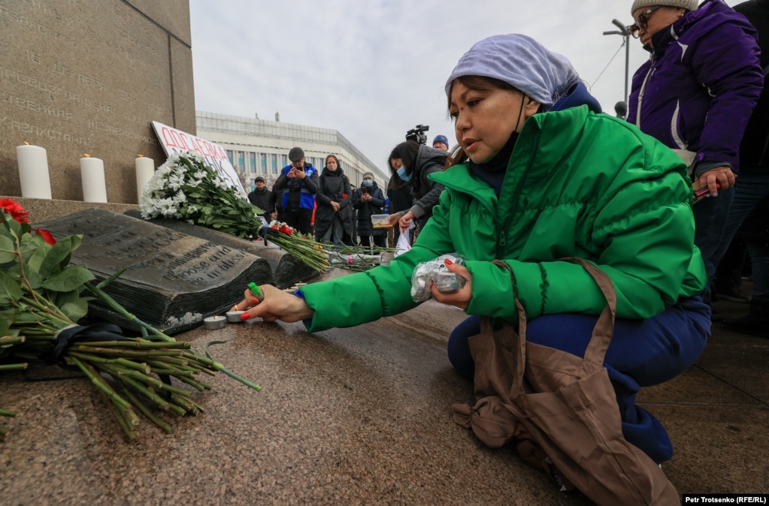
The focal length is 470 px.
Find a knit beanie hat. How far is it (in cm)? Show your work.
Location: (519, 67)
Opposite edges: (459, 58), (577, 79)
Size in pixels = √((577 − 459)² + (79 − 58)²) = 120 px
Real size ≈ 21.7 cm
Depth = focal length × real size / size in pixels = 470 × 21.7 / 120 = 85.0 cm
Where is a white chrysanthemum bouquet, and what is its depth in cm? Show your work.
Location: (216, 206)
Opposite edges: (153, 176), (327, 259)
Size in pixels = √((327 − 153)² + (259 − 176)²) = 193 px
Real size ≈ 66.7 cm
Depth = focal length × real size / size in pixels = 470 × 66.7 / 193 = 162.4 cm
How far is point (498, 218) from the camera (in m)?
0.882
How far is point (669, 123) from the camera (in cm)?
124.3
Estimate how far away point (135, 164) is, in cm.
212.7
